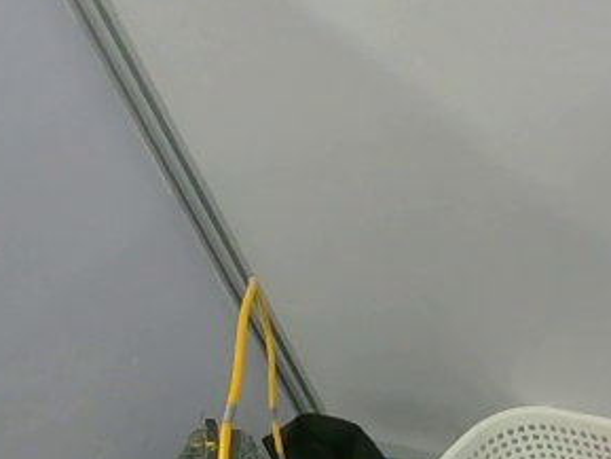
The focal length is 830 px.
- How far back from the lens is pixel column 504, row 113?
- 729 mm
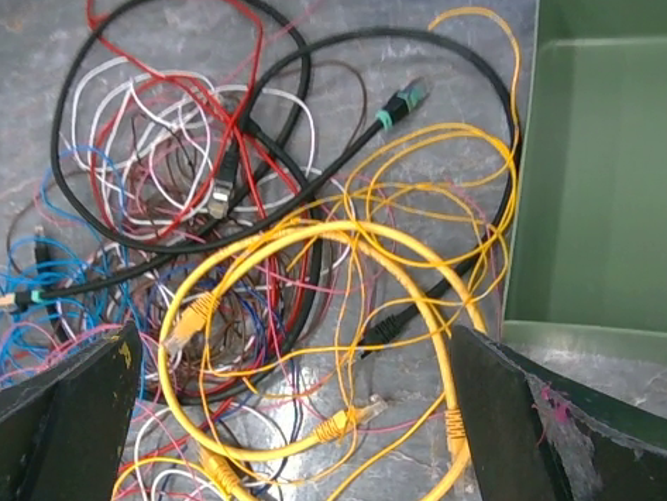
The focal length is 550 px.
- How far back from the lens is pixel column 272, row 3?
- 428 mm
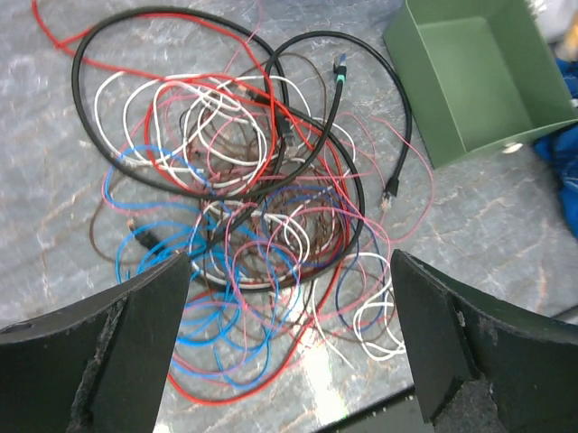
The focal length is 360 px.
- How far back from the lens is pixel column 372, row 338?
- 370 mm
